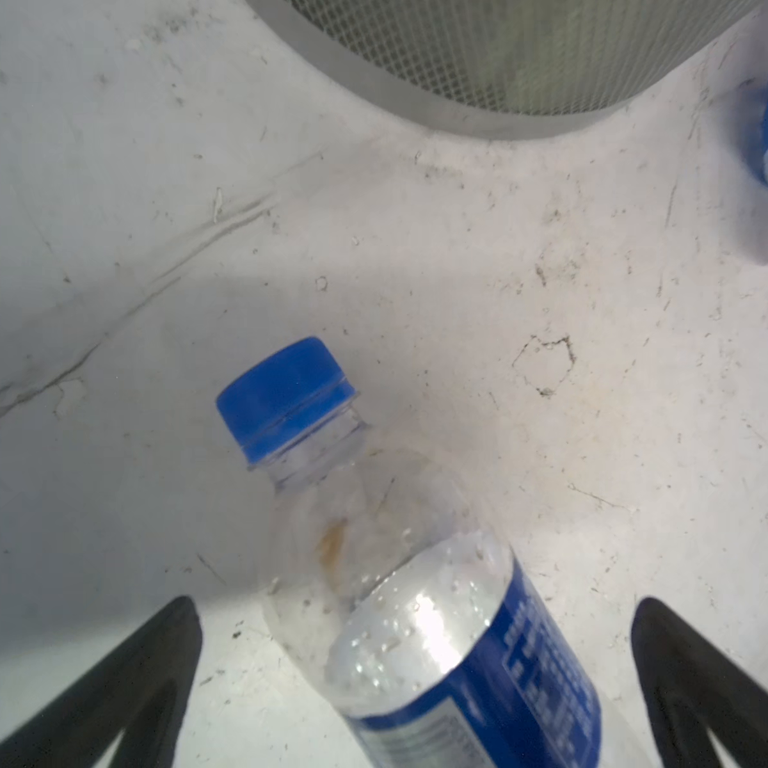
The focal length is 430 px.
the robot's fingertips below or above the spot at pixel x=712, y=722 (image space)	above
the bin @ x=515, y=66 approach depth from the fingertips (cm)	8
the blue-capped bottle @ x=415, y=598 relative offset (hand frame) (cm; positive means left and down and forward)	(+0, -1, +0)
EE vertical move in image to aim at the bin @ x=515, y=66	up
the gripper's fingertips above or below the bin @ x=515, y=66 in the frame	below
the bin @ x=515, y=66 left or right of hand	right
